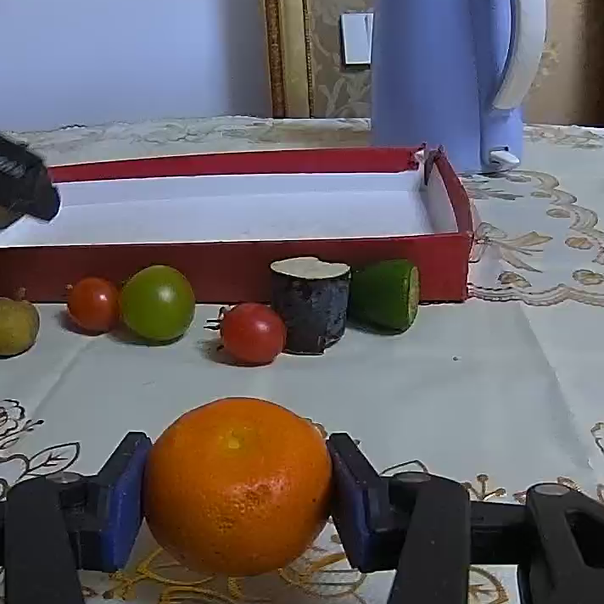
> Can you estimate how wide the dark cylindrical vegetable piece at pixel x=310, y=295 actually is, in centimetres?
Somewhere near 3.2 centimetres.
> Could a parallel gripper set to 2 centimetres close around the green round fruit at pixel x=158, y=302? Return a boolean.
False
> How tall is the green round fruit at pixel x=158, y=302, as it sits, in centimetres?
It stands 3.0 centimetres high.
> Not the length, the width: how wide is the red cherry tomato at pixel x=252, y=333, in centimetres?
Something like 2.7 centimetres.
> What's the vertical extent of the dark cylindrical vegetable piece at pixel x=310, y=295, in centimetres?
It stands 3.1 centimetres high.
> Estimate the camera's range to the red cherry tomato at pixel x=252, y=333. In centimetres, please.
About 26.1 centimetres.
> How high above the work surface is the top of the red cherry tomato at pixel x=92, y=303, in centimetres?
Its top is 2.1 centimetres up.
